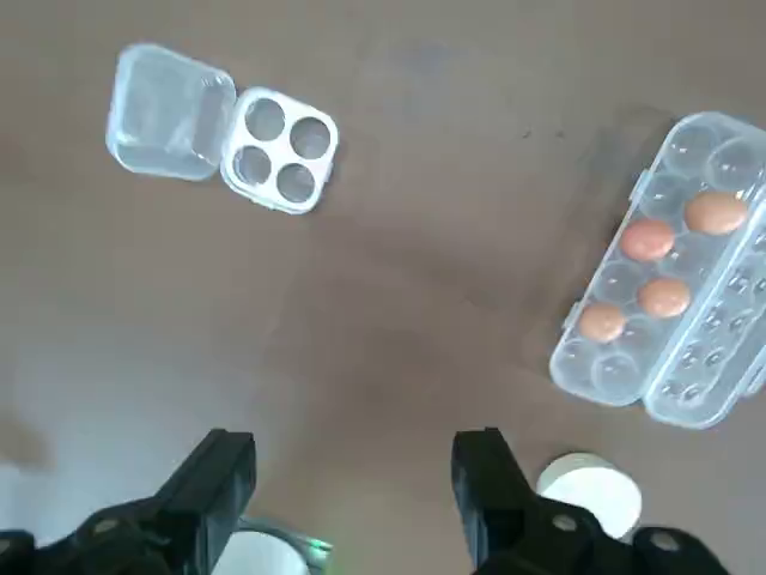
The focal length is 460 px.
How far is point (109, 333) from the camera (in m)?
0.558
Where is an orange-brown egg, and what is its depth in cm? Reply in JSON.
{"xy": [663, 296], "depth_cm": 46.2}
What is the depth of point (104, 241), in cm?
52.1
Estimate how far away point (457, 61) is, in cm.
44.7
